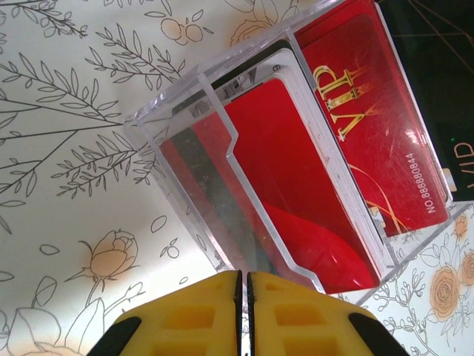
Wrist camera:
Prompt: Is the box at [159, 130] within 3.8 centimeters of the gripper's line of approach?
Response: no

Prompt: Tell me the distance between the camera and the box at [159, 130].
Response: about 12.3 centimeters

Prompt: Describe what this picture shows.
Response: A clear plastic holder with red cards in it sits on a white surface printed with flowers and leaves, with a yellow and black gripper at the bottom and a dark card marked VIP at the right.

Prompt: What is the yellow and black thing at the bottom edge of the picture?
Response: It looks like the pair of fingers of the gripper.

